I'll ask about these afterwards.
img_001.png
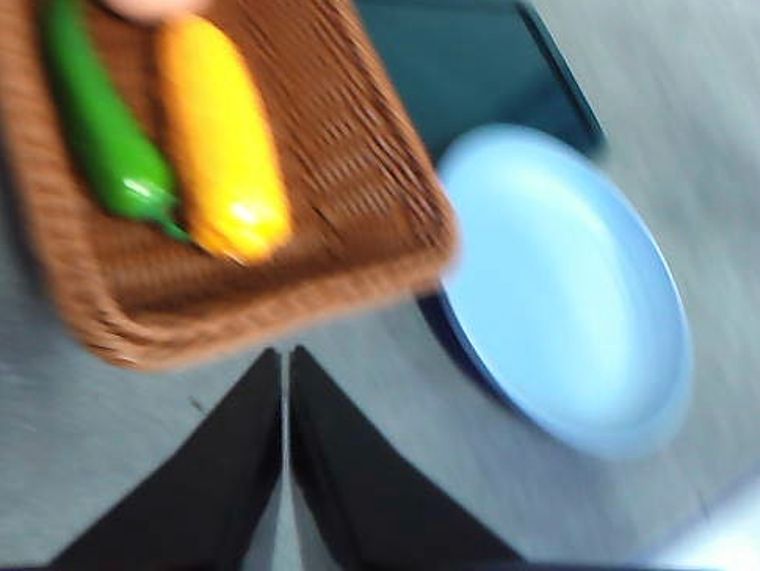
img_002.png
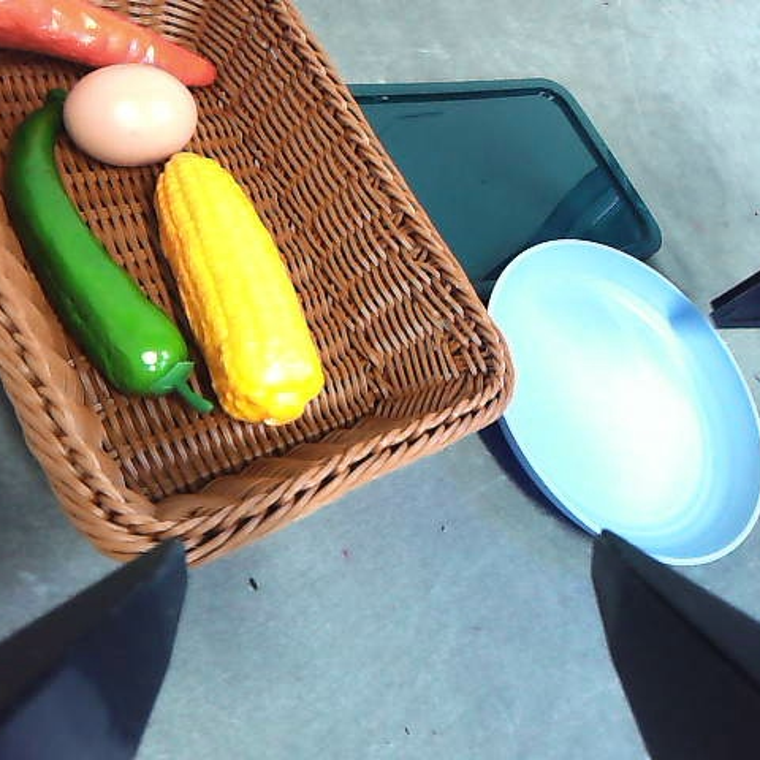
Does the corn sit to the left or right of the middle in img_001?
Left.
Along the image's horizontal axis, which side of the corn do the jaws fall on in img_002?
Right.
